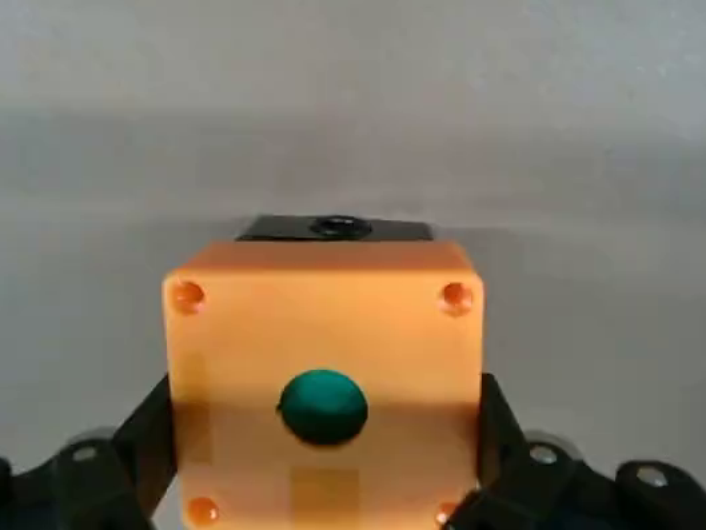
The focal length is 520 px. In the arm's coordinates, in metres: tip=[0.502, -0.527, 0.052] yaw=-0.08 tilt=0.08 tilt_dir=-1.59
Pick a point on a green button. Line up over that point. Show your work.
Green button: pixel (320, 406)
Going straight down, the gripper lands at: (333, 384)
Offset right in the picture ≈ -0.002 m
Offset up in the picture ≈ 0.008 m (as if seen from straight overhead; perspective puts the point's pixel below the landing spot)
Picture right, in the arm's axes = (cos(yaw), sin(yaw)) = (cos(-0.08), sin(-0.08)) = (0.997, -0.080)
Picture up, in the arm's axes = (-sin(yaw), cos(yaw)) = (0.080, 0.997)
Move = offset right × picture right + offset up × picture up = -0.002 × (0.997, -0.080) + 0.008 × (0.080, 0.997) = (-0.001, 0.008) m
Target = tip + move = (0.502, -0.527) + (-0.001, 0.008) = (0.501, -0.519) m
Length of the move = √((-0.001)² + 0.008²) = 0.008 m
Lined up to begin with (within 0.02 m)? 0.008 < 0.02, so yes
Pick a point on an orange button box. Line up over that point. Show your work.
Orange button box: pixel (323, 330)
Going straight down, the gripper lands at: (333, 384)
Offset right in the picture ≈ 0.000 m
Offset up in the picture ≈ 0.028 m
Picture right, in the arm's axes = (cos(yaw), sin(yaw)) = (cos(-0.08), sin(-0.08)) = (0.997, -0.080)
Picture up, in the arm's axes = (-sin(yaw), cos(yaw)) = (0.080, 0.997)
Move = offset right × picture right + offset up × picture up = 0.000 × (0.997, -0.080) + 0.028 × (0.080, 0.997) = (0.002, 0.028) m
Target = tip + move = (0.502, -0.527) + (0.002, 0.028) = (0.504, -0.499) m
Length of the move = √(0.002² + 0.028²) = 0.028 m
Lined up to begin with (within 0.02 m)? 0.028 ≥ 0.02, so no
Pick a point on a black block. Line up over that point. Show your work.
Black block: pixel (334, 228)
Going straight down, the gripper lands at: (333, 384)
Offset right in the picture ≈ -0.001 m
Offset up in the picture ≈ 0.039 m
Picture right, in the arm's axes = (cos(yaw), sin(yaw)) = (cos(-0.08), sin(-0.08)) = (0.997, -0.080)
Picture up, in the arm's axes = (-sin(yaw), cos(yaw)) = (0.080, 0.997)
Move = offset right × picture right + offset up × picture up = -0.001 × (0.997, -0.080) + 0.039 × (0.080, 0.997) = (0.002, 0.039) m
Target = tip + move = (0.502, -0.527) + (0.002, 0.039) = (0.504, -0.488) m
Length of the move = √(0.002² + 0.039²) = 0.039 m
Lined up to begin with (within 0.02 m)? 0.039 ≥ 0.02, so no
